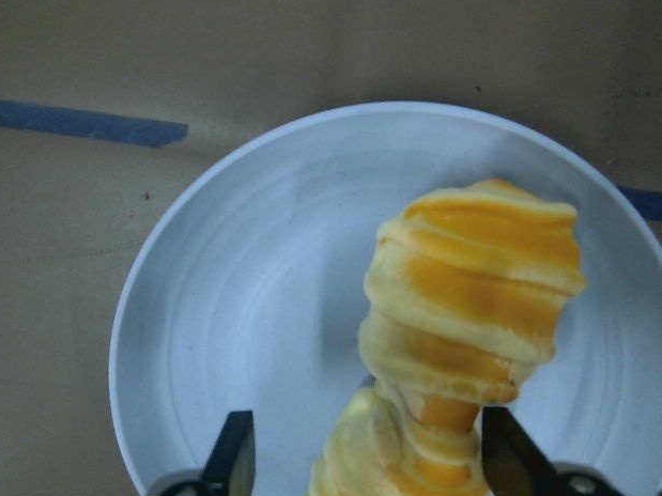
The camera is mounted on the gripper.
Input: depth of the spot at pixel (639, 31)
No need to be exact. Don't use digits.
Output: Seventeen centimetres
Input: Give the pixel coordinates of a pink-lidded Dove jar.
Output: No pink-lidded Dove jar in this image
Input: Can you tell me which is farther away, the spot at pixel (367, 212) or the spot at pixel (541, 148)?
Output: The spot at pixel (367, 212)
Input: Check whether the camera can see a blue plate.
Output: Yes
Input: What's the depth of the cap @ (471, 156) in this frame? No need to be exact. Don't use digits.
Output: Not visible
